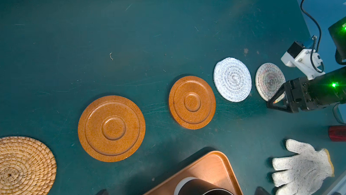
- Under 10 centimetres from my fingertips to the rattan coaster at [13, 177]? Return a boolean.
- False
